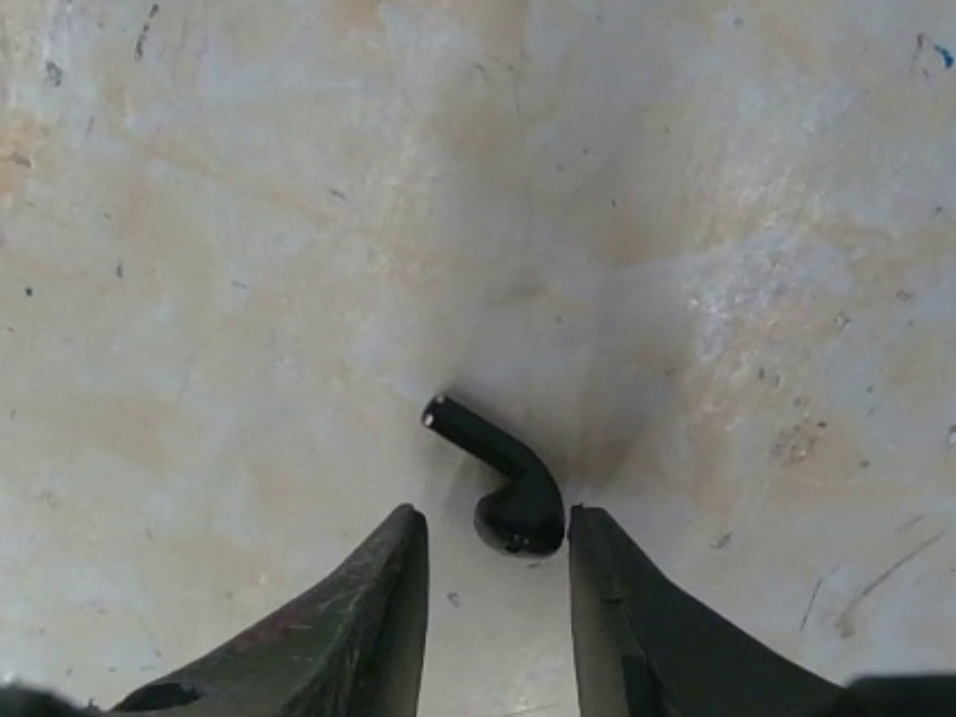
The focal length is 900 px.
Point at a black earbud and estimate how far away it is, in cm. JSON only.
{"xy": [522, 515], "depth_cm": 15.4}
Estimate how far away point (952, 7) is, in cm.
12.2
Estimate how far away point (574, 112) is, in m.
0.13
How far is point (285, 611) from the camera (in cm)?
9.8
